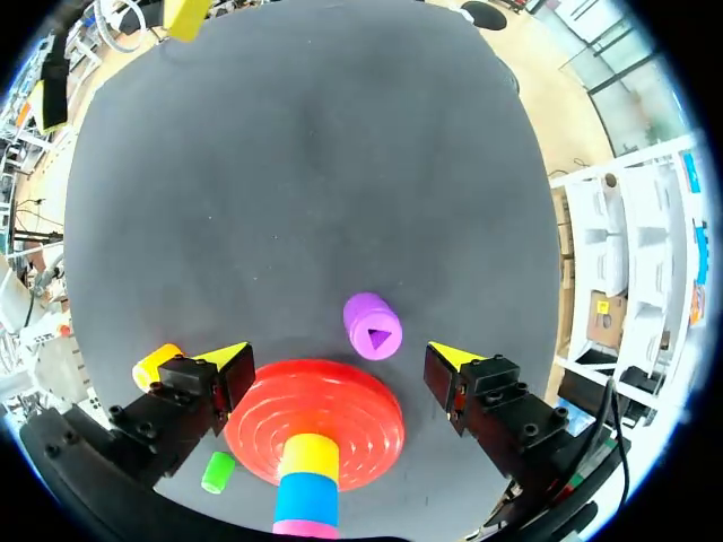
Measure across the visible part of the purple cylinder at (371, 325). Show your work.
Real size ≈ 2.9 cm
Edge pixels: (349, 337), (395, 314)
Size in the image = sqrt((395 - 349)^2 + (337 - 314)^2) = 51 px
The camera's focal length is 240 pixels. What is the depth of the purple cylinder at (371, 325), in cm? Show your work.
Depth = focal length * real size / size in the image = 240 * 2.9 / 51 = 13.6 cm
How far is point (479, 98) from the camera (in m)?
0.182
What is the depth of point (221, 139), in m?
0.174
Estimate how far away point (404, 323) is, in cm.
18.4
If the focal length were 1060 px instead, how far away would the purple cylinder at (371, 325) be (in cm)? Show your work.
Depth = focal length * real size / size in the image = 1060 * 2.9 / 51 = 60.3 cm
